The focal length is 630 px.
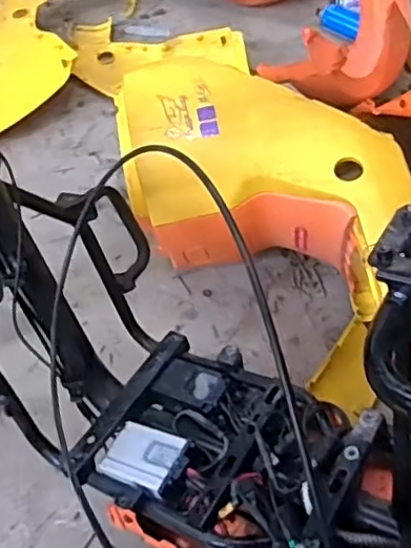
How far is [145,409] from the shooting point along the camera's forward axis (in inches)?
33.33

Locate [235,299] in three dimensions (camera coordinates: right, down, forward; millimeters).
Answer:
(53, 41, 1116)

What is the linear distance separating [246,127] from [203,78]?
130 mm

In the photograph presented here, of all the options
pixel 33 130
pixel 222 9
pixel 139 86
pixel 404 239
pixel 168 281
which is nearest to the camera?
pixel 404 239

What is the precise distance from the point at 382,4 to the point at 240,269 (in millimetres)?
766

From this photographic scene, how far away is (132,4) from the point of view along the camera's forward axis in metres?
1.576

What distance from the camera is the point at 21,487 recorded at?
3.027 ft

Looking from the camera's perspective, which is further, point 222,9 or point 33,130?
point 222,9

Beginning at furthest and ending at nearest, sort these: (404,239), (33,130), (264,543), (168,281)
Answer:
(33,130) → (168,281) → (264,543) → (404,239)

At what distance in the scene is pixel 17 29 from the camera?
144.3 centimetres

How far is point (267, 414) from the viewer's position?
29.37 inches

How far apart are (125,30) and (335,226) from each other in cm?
90.5

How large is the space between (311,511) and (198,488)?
13.2 cm

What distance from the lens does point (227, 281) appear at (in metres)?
1.126

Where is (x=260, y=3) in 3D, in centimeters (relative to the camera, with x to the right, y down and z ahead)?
(14.4, -71.5, 160.1)

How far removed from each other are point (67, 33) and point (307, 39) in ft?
1.922

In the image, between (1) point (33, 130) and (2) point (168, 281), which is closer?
(2) point (168, 281)

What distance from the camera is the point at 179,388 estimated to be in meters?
0.830

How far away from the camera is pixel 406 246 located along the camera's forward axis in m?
0.397

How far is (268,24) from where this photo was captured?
62.92 inches

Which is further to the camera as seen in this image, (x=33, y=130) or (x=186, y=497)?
(x=33, y=130)

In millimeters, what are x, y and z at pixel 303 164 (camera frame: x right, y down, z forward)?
(146, -167, 932)

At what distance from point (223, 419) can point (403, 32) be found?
93.0cm
